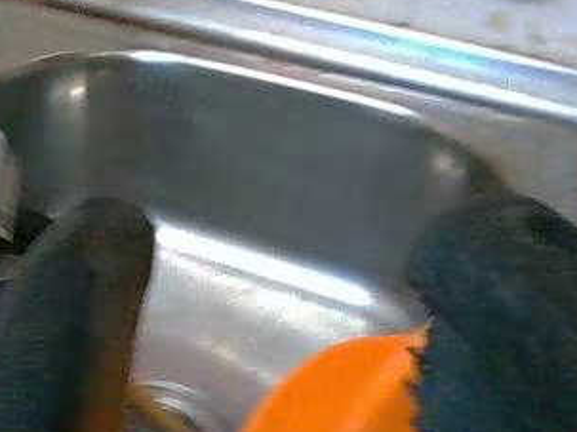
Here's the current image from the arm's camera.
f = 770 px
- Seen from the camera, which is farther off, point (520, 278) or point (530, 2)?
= point (530, 2)
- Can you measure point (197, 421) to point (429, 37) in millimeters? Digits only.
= 297
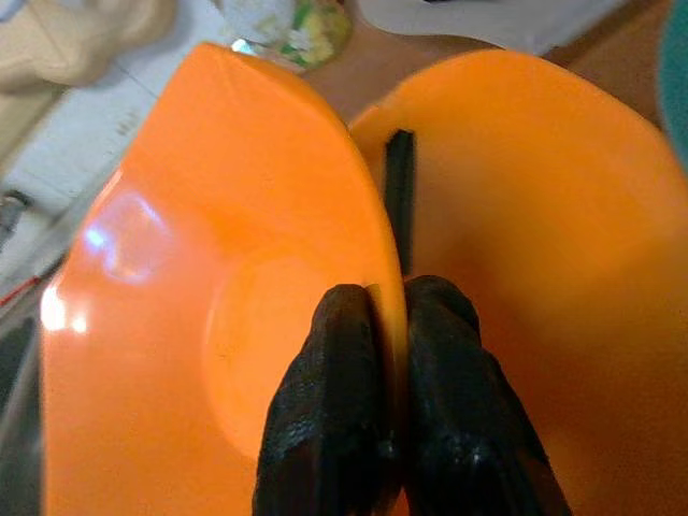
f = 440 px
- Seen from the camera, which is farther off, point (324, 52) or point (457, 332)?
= point (324, 52)
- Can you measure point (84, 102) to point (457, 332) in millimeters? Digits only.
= 529
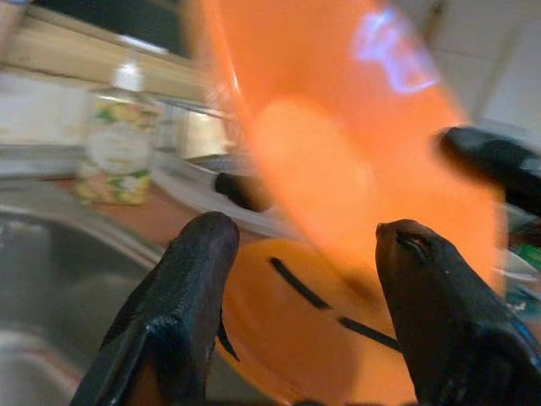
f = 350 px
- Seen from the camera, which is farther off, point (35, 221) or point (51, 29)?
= point (51, 29)
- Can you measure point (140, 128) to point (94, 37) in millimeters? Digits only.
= 189
